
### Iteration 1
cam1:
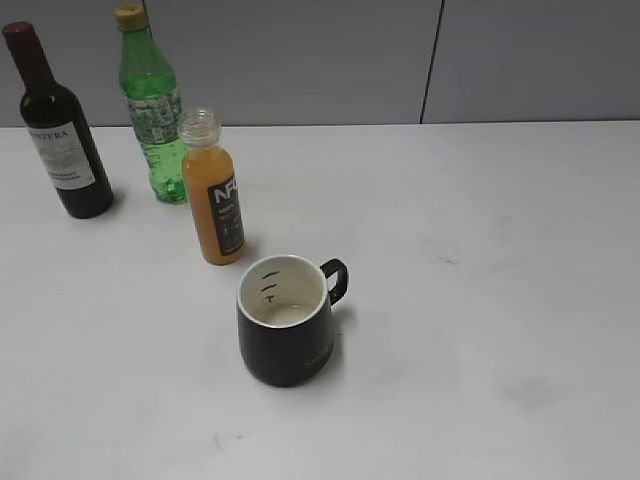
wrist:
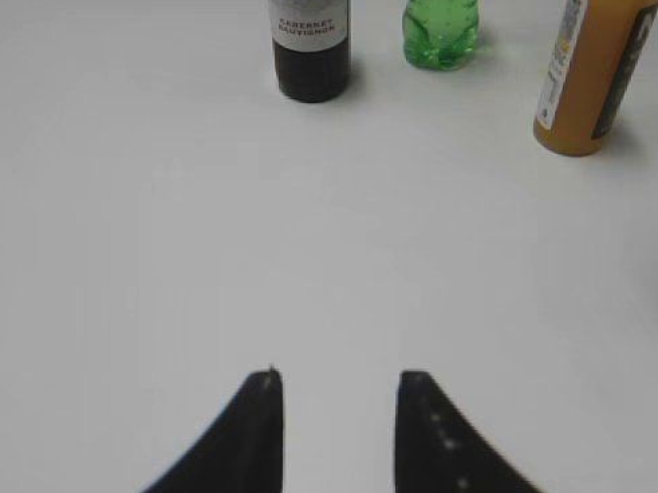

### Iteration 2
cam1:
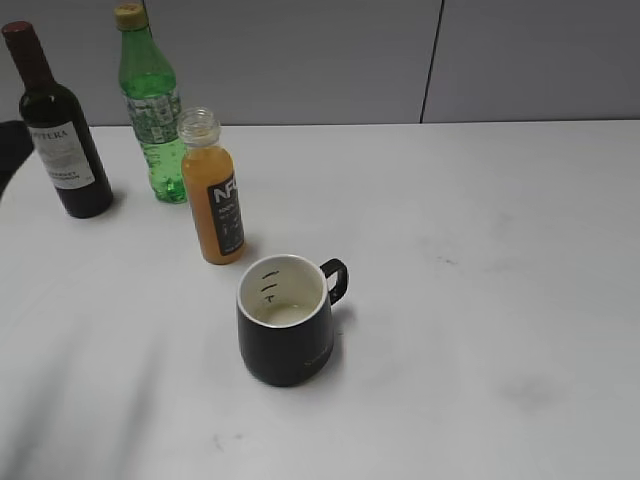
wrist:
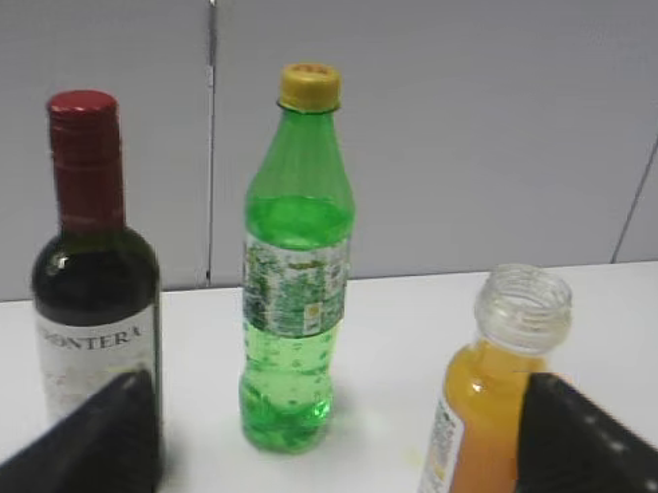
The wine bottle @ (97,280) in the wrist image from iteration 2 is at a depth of 32.4 cm.

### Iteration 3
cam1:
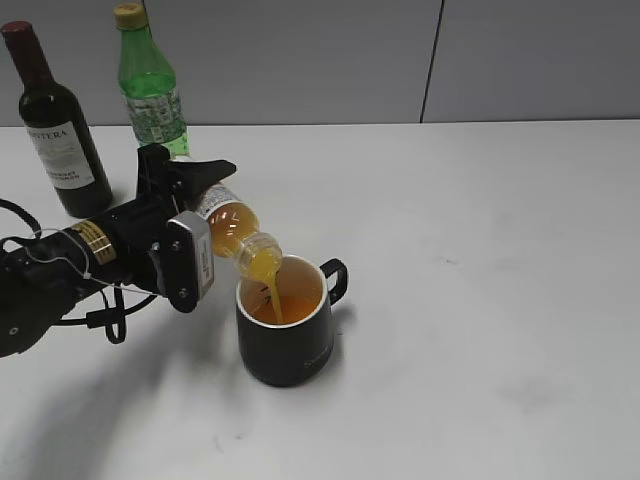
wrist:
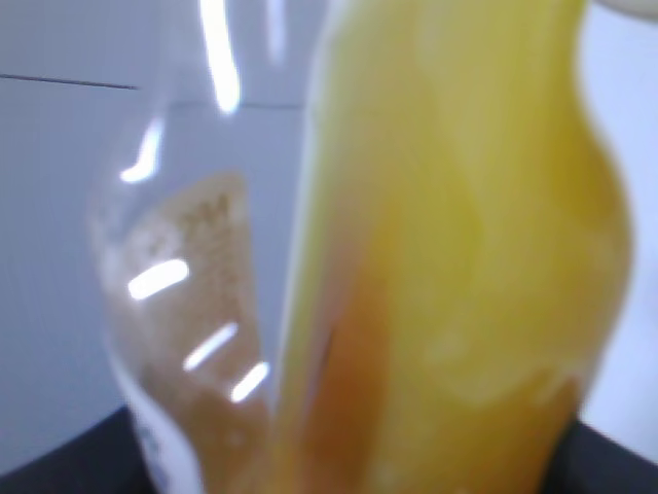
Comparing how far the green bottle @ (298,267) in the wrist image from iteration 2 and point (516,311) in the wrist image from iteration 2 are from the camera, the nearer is point (516,311) in the wrist image from iteration 2.
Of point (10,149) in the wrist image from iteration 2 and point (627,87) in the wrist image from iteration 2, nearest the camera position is point (10,149) in the wrist image from iteration 2.
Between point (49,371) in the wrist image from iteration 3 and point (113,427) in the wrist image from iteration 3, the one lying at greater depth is point (49,371) in the wrist image from iteration 3.
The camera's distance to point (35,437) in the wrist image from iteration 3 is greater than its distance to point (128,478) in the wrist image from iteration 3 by 31.5 cm.
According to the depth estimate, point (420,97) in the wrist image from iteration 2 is 56.1 cm from the camera.
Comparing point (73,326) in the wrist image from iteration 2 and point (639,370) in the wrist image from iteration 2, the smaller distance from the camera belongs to point (73,326) in the wrist image from iteration 2.
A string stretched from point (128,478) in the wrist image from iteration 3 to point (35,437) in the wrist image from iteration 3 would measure 39.0 cm.
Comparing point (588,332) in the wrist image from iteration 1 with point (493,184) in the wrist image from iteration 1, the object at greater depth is point (493,184) in the wrist image from iteration 1.
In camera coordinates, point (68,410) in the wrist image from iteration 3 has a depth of 38.8 cm.
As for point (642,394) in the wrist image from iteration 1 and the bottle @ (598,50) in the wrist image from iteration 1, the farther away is the bottle @ (598,50) in the wrist image from iteration 1.
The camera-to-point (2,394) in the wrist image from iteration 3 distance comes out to 37.4 cm.
